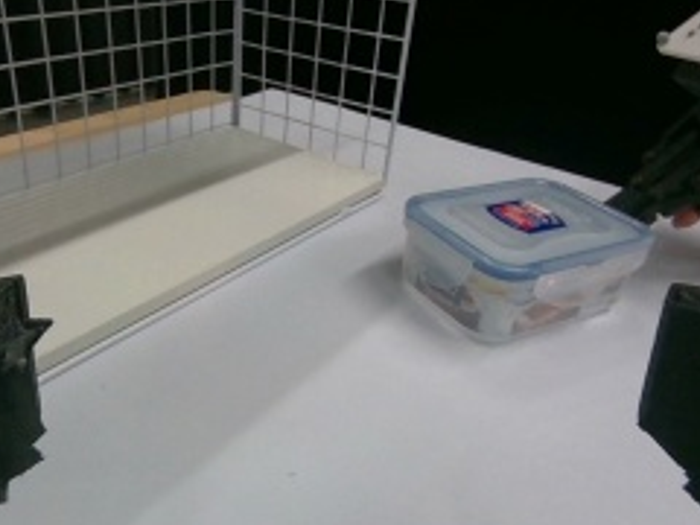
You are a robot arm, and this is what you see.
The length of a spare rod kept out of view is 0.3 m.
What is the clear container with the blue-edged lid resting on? It is resting on a white surface.
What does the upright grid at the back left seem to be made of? It seems to be made of metal wire.
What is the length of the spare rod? The spare rod is 0.3 m long.
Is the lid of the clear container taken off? No, the lid is on the container.
Give me the range from the camera to pixel (x=106, y=328). [cm] about 29.3 cm
